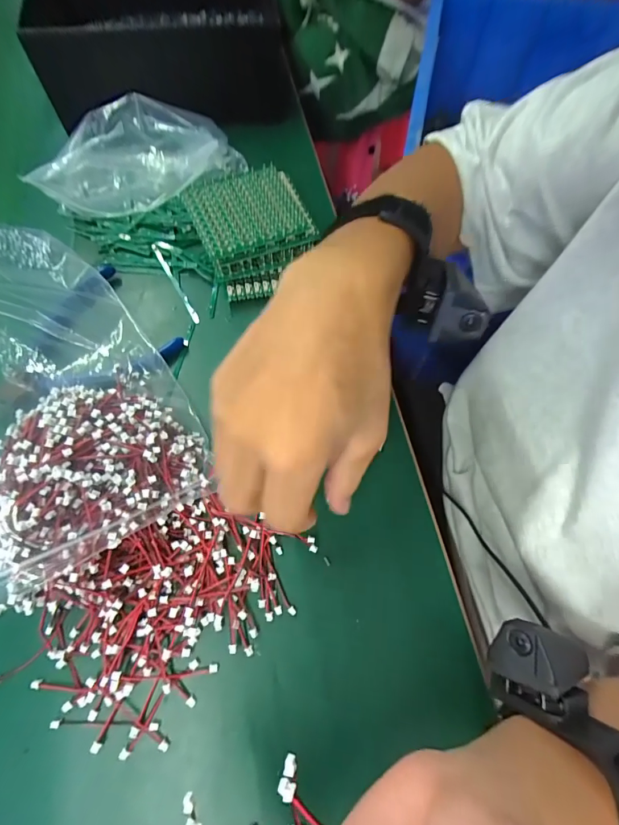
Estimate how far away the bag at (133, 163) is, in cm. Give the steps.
Opposite edges: (43, 192), (212, 120)
Real size ≈ 16.4 cm
Size in the image = √((212 - 43)² + (192 - 120)²) = 184 px
Focal length ≈ 390 px
Distance from the camera = focal length · real size / size in the image = 390 · 16.4 / 184 = 34.8 cm
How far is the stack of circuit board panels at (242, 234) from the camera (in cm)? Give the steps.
Opposite edges: (212, 178), (267, 298)
Real size ≈ 11.4 cm
Size in the image = √((267 - 212)² + (298 - 178)²) = 132 px
Distance from the camera = focal length · real size / size in the image = 390 · 11.4 / 132 = 33.7 cm
